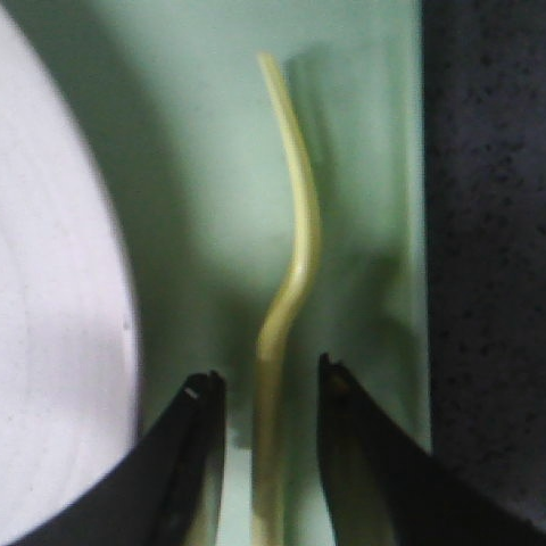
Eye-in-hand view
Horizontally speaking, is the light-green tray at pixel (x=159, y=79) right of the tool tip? no
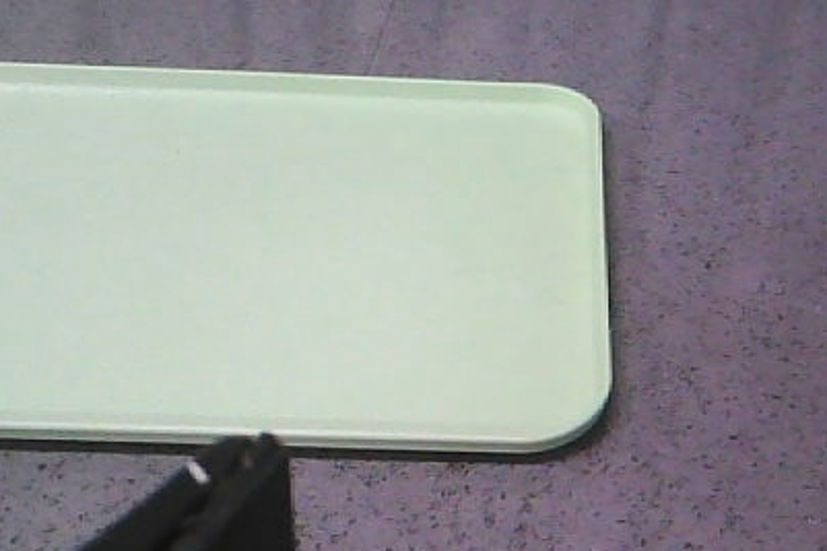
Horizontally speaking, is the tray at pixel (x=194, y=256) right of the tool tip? no
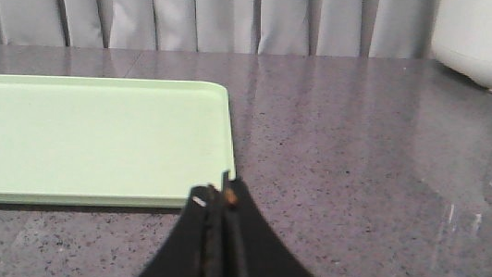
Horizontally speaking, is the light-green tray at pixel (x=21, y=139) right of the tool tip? no
